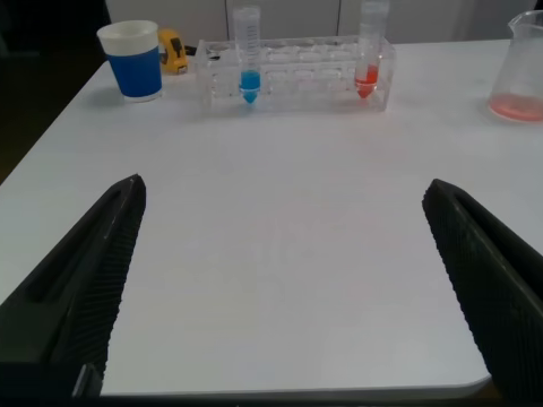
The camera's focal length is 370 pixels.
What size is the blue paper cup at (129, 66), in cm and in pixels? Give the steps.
Real size ≈ 10.6 cm
Endpoints: (127, 22), (132, 101)
Apparent size = √((132 - 127)² + (101 - 22)²) = 79 px
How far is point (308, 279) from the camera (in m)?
0.274
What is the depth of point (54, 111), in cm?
214.2
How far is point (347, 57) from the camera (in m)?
0.440
